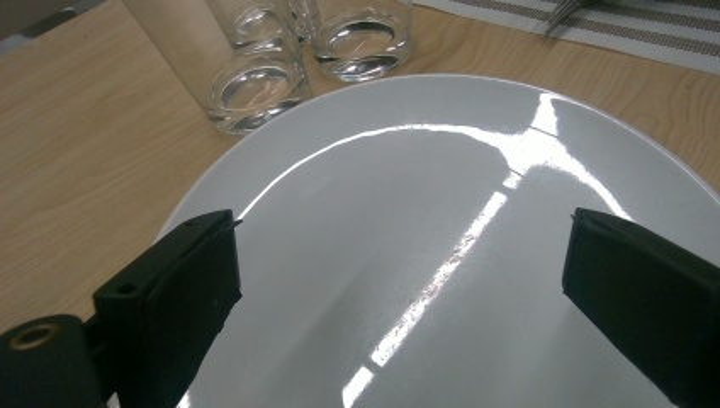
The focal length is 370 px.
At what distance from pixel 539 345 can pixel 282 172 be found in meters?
0.125

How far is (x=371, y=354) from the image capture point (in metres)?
0.128

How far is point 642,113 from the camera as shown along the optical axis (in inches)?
6.87

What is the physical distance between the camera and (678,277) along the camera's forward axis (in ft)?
0.210

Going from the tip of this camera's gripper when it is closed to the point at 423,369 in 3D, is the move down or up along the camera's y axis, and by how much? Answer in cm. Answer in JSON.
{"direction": "down", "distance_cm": 4.8}

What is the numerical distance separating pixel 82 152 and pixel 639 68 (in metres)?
0.325

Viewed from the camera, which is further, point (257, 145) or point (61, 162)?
point (61, 162)

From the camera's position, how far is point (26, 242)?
0.191 metres

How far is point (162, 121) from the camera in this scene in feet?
0.768

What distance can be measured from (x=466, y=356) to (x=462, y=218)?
5.4 centimetres

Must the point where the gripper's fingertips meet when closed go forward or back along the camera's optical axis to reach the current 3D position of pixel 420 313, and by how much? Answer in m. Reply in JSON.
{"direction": "forward", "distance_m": 0.020}

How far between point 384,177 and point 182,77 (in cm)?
11.2

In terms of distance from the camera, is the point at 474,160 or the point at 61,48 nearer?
the point at 474,160

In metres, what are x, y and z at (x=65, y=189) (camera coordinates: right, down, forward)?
(-0.170, -0.008, 0.211)

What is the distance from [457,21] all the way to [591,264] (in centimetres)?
21.2

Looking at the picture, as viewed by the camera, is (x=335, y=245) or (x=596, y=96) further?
(x=596, y=96)

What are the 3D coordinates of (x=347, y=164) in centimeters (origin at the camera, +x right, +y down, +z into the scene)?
(-0.6, -1.9, 17.4)

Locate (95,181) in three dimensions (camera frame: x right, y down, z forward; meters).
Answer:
(-0.152, -0.013, 0.210)

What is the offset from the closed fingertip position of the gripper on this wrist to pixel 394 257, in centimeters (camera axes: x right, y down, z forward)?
(0.4, 1.4, 3.4)

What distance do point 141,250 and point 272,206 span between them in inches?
2.71

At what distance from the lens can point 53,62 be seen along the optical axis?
1.012 feet

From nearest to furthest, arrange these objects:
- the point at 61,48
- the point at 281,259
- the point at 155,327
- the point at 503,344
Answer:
the point at 155,327 < the point at 503,344 < the point at 281,259 < the point at 61,48

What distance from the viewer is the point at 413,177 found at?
16.6 centimetres

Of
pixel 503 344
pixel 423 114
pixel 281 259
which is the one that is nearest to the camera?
pixel 503 344

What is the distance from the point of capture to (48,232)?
19.3cm

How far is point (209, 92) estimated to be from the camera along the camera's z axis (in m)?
0.185

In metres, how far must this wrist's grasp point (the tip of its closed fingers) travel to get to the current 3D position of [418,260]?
0.037
